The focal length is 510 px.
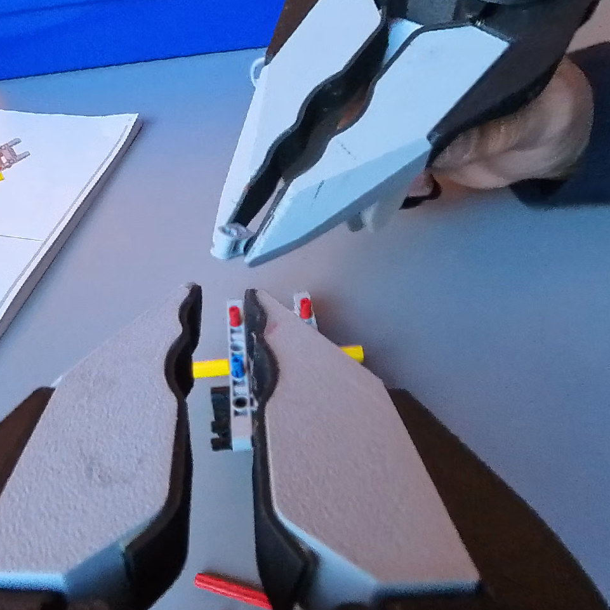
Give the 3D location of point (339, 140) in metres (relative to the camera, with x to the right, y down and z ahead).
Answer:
(0.009, -0.049, 0.162)

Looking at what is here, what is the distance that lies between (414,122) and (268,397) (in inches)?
4.04

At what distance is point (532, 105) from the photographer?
0.705ft

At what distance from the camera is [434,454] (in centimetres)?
8.4

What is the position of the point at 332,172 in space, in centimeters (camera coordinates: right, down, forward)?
(0.7, -3.9, 15.8)

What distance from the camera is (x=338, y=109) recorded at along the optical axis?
0.637 feet

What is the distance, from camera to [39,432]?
7.8 centimetres

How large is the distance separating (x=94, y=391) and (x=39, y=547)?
3.2cm

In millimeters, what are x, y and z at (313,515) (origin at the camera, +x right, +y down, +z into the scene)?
(1, 30, 71)

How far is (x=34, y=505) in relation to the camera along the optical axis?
0.216ft

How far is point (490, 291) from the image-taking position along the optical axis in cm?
26.9

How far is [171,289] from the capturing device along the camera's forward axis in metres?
0.266

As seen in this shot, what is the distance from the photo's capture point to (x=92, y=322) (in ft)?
0.819

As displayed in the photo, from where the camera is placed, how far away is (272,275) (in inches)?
10.76
